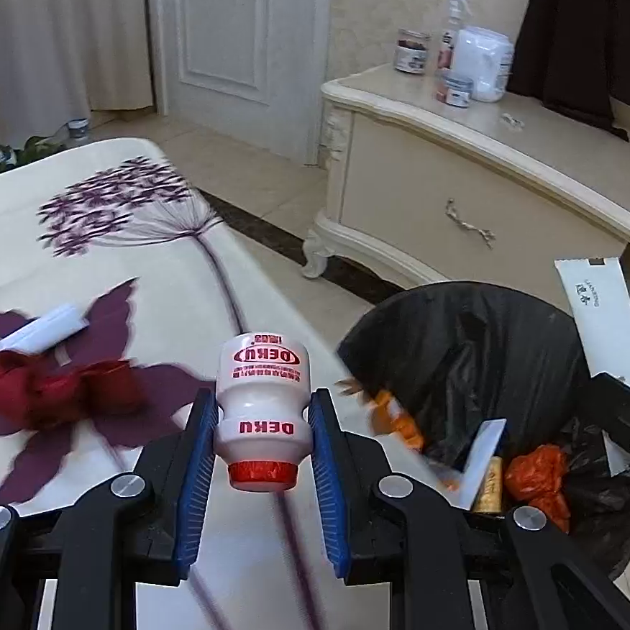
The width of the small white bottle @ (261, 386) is 21 millimetres.
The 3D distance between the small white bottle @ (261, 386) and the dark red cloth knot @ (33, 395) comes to 104 millimetres.
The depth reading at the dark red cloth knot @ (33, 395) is 156 millimetres.
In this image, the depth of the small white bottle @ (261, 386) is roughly 108 millimetres.
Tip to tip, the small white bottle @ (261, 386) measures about 40 millimetres.
